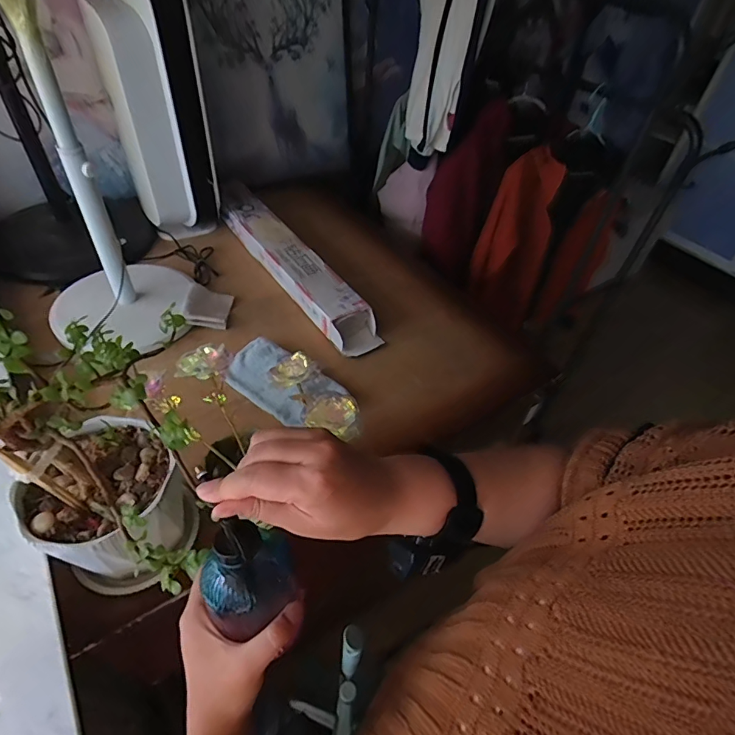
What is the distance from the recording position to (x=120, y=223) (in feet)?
3.706

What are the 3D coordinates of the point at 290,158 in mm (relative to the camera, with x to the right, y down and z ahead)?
(-238, -645, 1377)

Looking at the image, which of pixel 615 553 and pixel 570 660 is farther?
pixel 615 553

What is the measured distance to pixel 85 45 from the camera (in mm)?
1079

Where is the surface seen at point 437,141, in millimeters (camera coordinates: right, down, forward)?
(187, -608, 1200)

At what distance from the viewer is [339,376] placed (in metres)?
0.934

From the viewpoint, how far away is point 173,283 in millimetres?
1001

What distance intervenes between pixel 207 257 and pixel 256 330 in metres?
0.306

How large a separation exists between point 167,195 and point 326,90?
62.2 cm

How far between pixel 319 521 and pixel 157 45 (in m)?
1.037

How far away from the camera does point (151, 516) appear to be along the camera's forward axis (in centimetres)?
51.9

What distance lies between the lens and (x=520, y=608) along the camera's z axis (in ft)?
0.962

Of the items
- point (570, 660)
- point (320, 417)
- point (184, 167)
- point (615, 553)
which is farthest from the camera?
point (184, 167)

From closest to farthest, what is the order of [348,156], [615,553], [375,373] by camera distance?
[615,553]
[375,373]
[348,156]

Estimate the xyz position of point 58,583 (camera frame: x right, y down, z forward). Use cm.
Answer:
(-41.0, 28.6, 59.1)

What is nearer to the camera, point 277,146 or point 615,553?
point 615,553

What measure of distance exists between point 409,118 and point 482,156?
23.4 centimetres

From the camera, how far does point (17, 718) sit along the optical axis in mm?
457

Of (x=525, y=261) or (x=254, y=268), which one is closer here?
(x=254, y=268)

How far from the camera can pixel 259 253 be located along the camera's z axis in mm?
1114

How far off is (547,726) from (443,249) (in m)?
1.274

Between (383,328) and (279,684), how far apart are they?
2.796ft

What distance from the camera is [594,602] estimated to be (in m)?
0.262
